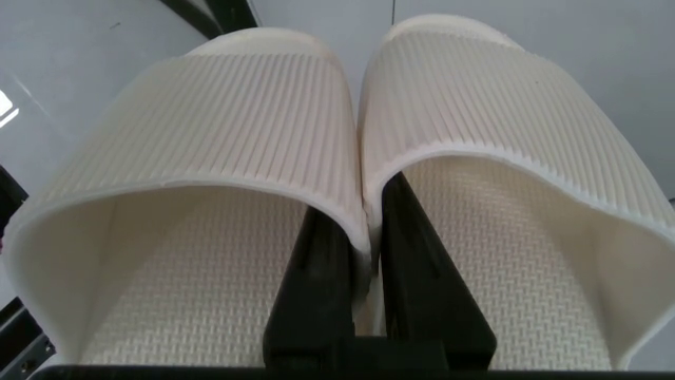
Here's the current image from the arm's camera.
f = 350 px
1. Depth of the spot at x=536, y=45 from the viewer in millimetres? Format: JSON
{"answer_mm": 384}
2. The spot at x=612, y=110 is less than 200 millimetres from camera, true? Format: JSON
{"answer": false}
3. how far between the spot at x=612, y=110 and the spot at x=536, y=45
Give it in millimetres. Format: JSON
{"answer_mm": 105}
